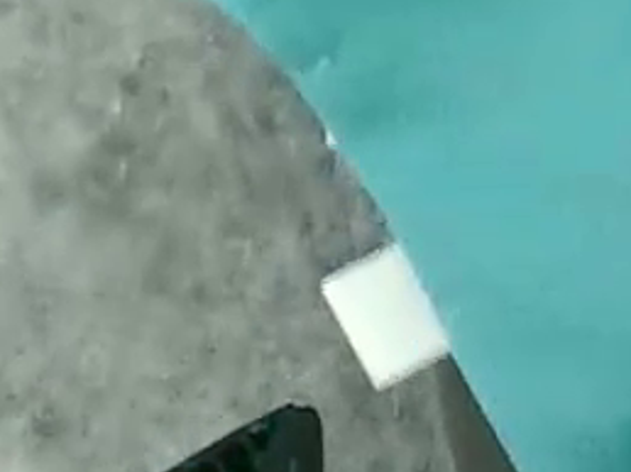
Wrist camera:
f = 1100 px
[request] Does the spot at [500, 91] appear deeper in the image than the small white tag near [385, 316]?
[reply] Nope.
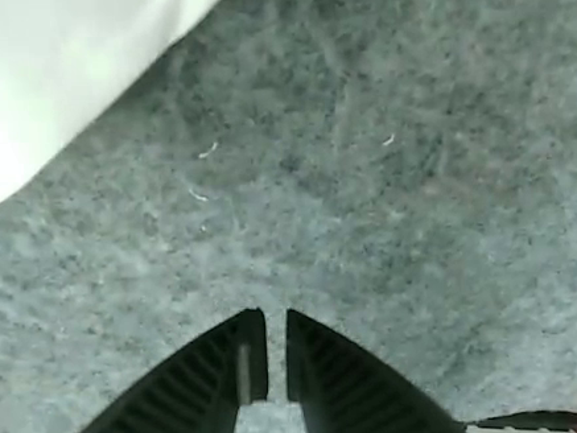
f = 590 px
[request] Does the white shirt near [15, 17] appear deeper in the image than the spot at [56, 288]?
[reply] Nope.
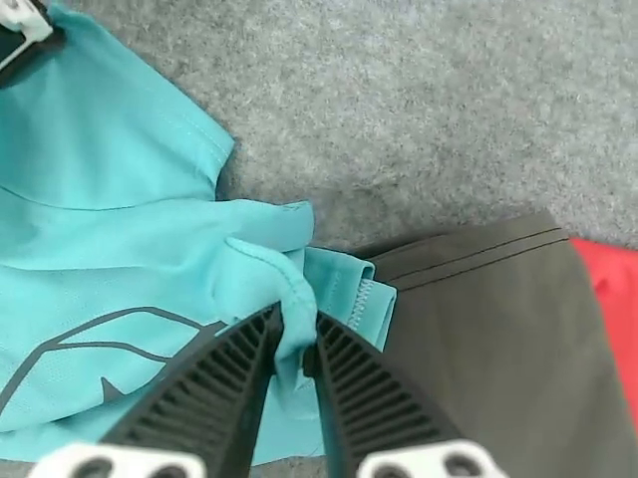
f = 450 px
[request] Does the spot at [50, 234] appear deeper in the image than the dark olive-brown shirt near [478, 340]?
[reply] Nope.
